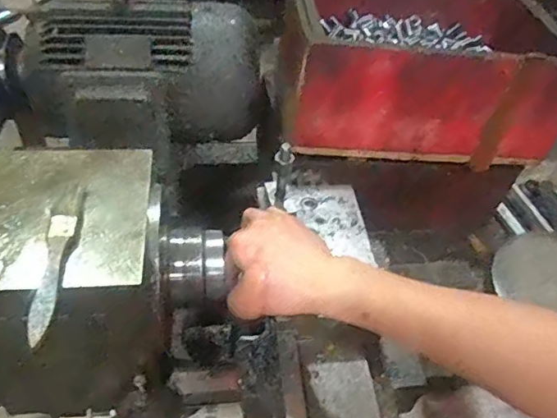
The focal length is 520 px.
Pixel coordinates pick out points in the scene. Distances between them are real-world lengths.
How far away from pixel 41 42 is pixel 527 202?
78.0 cm

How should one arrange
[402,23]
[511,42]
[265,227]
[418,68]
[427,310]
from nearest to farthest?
[427,310] → [265,227] → [418,68] → [402,23] → [511,42]

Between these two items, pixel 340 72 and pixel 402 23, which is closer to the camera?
pixel 340 72

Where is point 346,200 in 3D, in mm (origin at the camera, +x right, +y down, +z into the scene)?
(77, -9, 590)

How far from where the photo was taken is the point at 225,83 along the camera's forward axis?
2.309ft

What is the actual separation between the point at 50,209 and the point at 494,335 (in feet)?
1.118

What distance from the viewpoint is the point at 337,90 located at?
628 millimetres

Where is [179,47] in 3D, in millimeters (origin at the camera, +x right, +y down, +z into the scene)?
(-131, -213, 684)

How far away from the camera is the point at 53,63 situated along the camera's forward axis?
0.684 m

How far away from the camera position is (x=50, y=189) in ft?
1.389

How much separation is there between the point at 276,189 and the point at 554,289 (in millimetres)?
348

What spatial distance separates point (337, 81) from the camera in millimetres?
619

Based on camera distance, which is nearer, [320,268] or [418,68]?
[320,268]

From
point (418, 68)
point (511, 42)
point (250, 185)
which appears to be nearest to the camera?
point (418, 68)

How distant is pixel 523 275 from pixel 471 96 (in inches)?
8.84

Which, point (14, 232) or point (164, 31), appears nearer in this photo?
point (14, 232)

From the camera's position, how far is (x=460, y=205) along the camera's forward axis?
35.68 inches

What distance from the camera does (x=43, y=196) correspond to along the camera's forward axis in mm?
418

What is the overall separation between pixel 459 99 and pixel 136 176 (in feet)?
1.354

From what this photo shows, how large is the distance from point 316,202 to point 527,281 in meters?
0.266

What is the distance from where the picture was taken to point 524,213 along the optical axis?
2.841ft

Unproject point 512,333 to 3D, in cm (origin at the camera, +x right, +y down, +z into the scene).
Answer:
(15.3, 8.2, 33.9)

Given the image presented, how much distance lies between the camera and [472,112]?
66.1cm
